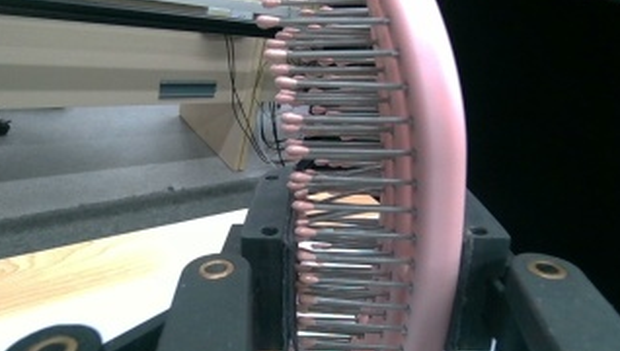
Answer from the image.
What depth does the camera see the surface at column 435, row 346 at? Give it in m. 0.080
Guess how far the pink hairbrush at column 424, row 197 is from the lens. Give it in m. 0.075
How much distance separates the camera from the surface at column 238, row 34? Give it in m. 1.147
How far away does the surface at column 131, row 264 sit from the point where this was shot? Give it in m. 0.453
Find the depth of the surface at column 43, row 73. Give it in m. 1.220
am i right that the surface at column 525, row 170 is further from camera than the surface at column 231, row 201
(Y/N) N
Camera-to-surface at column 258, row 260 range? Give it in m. 0.080
